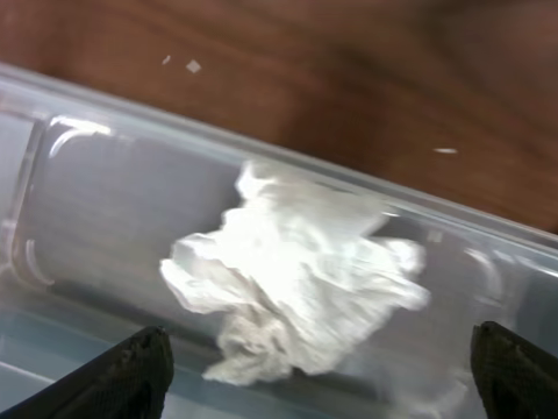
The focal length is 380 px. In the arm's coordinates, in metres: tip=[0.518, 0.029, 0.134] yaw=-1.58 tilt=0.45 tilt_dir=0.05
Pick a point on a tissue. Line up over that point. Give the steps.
Tissue: at (308, 283)
Going straight down, the gripper lands at: (321, 273)
Error right in the image ≈ -0.007 m
Error up in the image ≈ -0.005 m
Image right, in the arm's axes = (cos(yaw), sin(yaw)) = (cos(-1.58), sin(-1.58)) = (-0.009, -1.000)
Image up, in the arm's axes = (-sin(yaw), cos(yaw)) = (1.000, -0.009)
Move = error right * image right + error up * image up = -0.007 * (-0.009, -1.000) + (-0.005) * (1.000, -0.009) = (-0.005, 0.007) m
New position = tip + move = (0.518, 0.029) + (-0.005, 0.007) = (0.513, 0.036) m
Distance to move = sqrt((-0.005)^2 + 0.007^2) = 0.009 m
Lined up before the move (within 0.02 m)? 0.009 < 0.02, so yes
